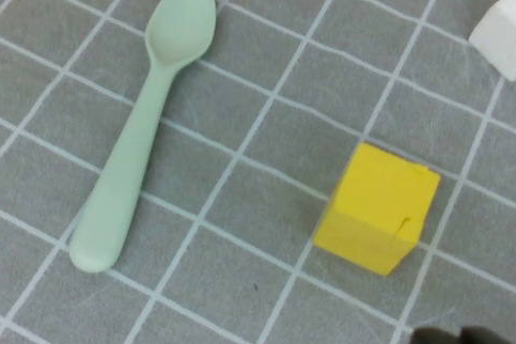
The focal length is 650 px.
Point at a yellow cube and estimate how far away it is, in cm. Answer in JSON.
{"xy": [371, 225], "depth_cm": 25.4}
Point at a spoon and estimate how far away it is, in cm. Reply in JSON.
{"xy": [181, 28], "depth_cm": 32.8}
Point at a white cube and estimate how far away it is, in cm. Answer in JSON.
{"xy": [505, 35], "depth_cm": 31.9}
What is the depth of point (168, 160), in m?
0.302
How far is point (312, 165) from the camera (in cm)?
30.5
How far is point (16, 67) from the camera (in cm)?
31.9
